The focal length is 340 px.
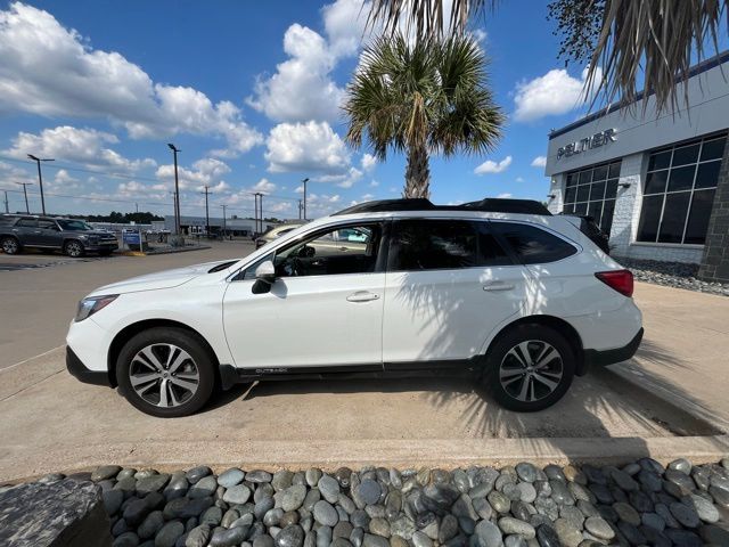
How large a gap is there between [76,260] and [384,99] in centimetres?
1493

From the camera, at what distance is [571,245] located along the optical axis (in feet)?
9.77

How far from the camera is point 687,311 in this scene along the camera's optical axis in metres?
6.21

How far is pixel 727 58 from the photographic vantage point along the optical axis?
35.0 feet

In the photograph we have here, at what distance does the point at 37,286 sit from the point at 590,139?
849 inches

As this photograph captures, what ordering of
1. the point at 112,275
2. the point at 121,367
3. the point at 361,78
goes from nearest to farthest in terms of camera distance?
1. the point at 121,367
2. the point at 361,78
3. the point at 112,275

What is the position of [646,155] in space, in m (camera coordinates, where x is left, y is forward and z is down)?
(-11.37, 13.87, -4.75)

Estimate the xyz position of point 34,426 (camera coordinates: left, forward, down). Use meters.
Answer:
(2.61, 2.72, 1.21)

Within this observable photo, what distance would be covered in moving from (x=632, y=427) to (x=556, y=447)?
0.92m

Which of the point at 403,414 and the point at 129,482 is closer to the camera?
the point at 129,482

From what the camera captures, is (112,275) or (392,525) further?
(112,275)

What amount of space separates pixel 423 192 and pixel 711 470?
595cm

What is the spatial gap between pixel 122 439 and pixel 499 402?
2980 mm

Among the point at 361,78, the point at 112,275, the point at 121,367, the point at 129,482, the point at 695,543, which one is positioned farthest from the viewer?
the point at 112,275

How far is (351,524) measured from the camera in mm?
1937

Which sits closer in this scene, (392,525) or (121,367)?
(392,525)

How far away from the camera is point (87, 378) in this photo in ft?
9.23

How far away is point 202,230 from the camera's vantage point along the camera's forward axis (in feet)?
207

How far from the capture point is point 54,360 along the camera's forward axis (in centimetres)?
392

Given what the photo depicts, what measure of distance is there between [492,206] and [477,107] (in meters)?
4.70

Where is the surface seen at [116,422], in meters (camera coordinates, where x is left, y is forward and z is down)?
(2.02, 2.80, 1.21)

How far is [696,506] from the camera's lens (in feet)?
6.61

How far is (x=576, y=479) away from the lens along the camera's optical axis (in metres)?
2.19
